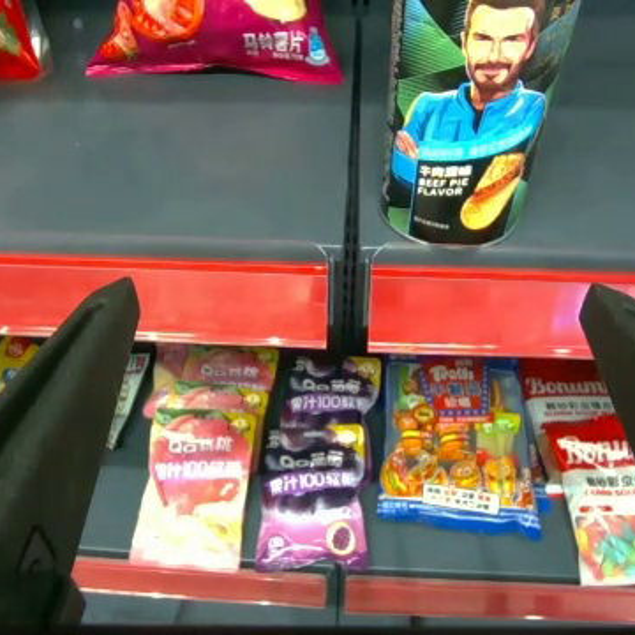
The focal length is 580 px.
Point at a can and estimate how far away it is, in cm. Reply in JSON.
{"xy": [480, 50], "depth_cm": 19.1}
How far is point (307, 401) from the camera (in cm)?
67.1
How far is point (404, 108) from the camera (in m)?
0.220
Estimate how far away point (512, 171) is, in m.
0.226
